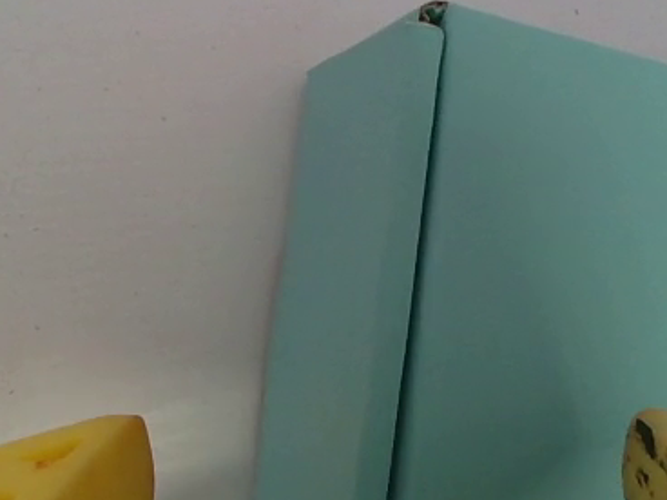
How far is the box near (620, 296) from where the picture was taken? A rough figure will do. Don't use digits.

one hundred two millimetres

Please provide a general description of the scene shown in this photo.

A teal, box-like object with a dark seam running along it rests on a pale, lightly speckled surface. Yellow finger-like tips, apparently belonging to the gripper, protrude into the lower left and lower right corners.

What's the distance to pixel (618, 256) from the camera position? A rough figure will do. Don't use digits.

one hundred two millimetres

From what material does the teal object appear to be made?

It appears to be made of cardboard.

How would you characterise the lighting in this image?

The lighting is rather dim and soft, with a faint sheen on the pale surface towards the lower left.

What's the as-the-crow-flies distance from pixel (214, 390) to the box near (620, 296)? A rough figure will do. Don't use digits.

sixty-nine millimetres

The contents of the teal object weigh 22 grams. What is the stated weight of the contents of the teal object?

The contents are stated to weigh 22 grams.

